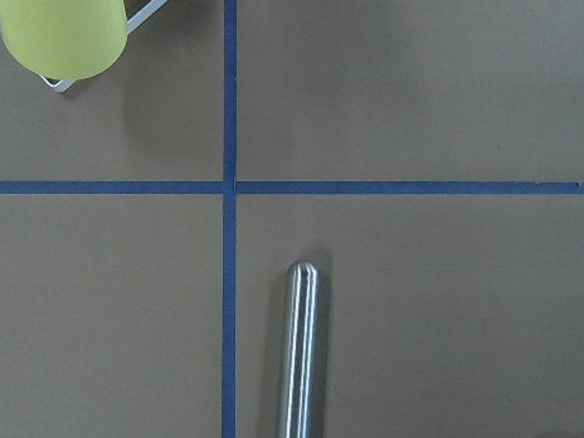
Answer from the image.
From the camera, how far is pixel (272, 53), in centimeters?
It's about 44.7 cm away.
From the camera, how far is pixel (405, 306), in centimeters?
It's about 43.7 cm away.
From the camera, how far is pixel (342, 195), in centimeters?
It's about 44.1 cm away.
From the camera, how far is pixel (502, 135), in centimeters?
It's about 45.2 cm away.
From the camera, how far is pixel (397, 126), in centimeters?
It's about 44.8 cm away.
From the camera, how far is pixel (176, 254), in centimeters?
It's about 43.0 cm away.
